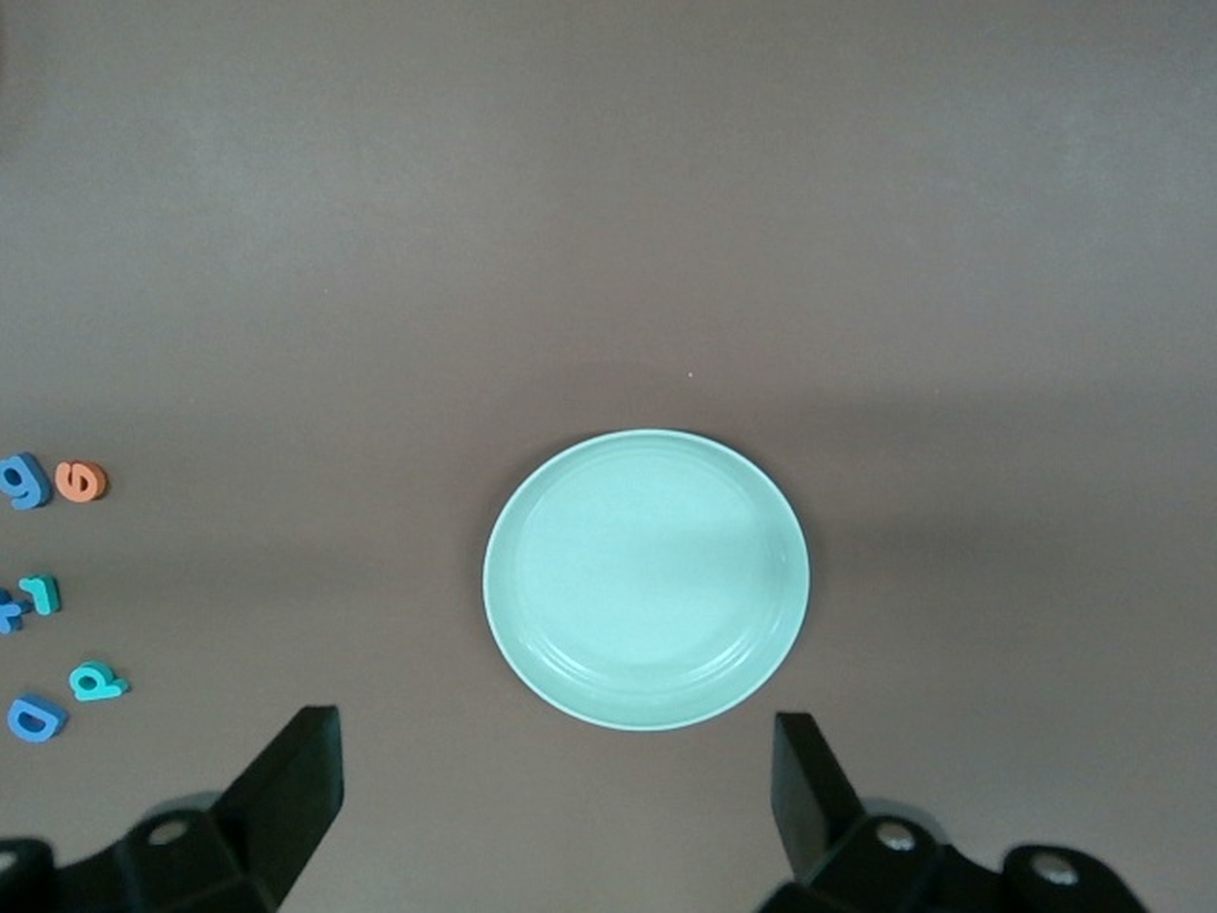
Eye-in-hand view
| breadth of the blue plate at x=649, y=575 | 7.8 inches |
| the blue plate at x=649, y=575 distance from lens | 18.5 inches |
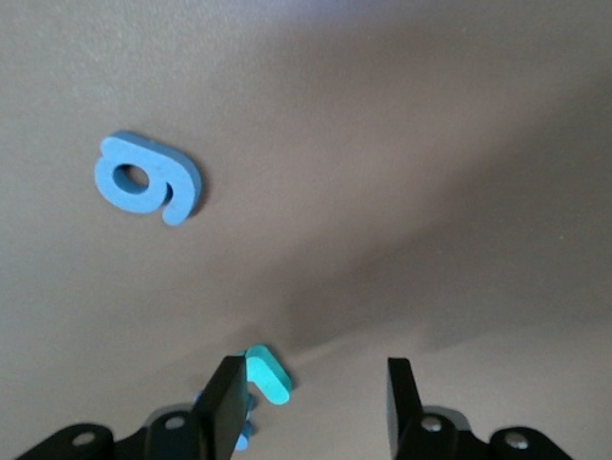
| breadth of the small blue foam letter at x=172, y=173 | 1.3 inches |
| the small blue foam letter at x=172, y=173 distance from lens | 6.0 inches |
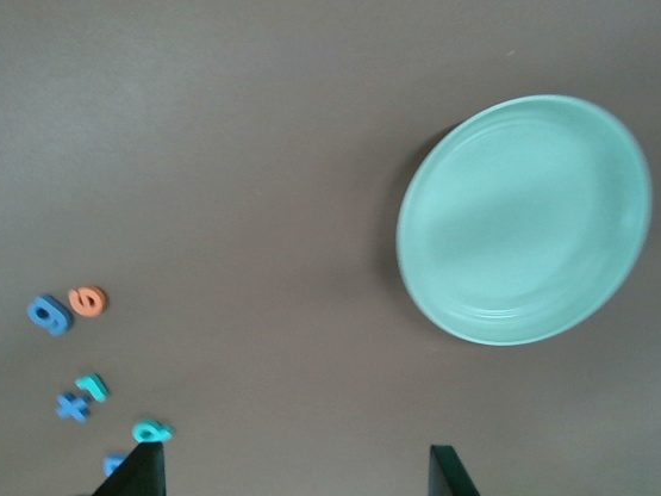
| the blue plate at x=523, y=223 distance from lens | 14.9 inches |
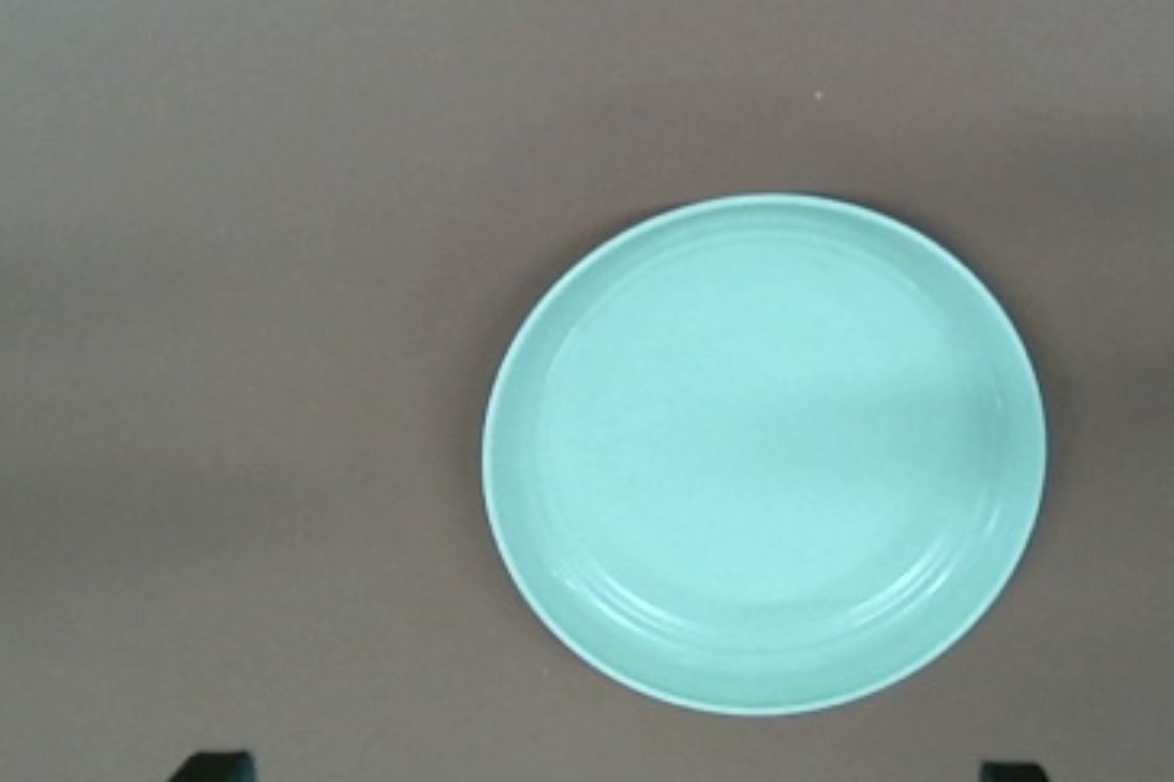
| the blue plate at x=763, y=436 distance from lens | 18.0 inches |
